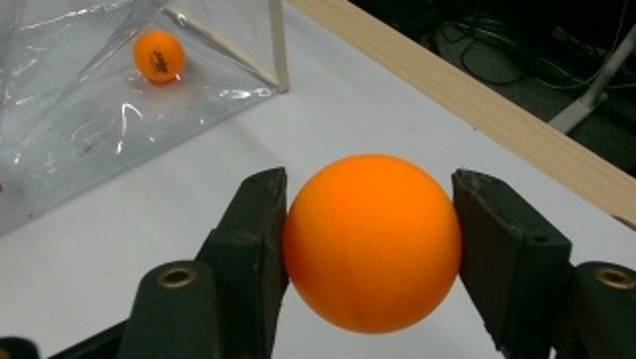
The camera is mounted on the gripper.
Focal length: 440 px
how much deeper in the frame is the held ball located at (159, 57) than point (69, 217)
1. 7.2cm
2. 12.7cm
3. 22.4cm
1
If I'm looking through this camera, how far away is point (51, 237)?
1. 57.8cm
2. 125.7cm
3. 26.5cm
3
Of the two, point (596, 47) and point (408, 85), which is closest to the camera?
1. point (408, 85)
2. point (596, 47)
1
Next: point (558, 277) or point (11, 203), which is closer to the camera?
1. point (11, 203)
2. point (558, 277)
2
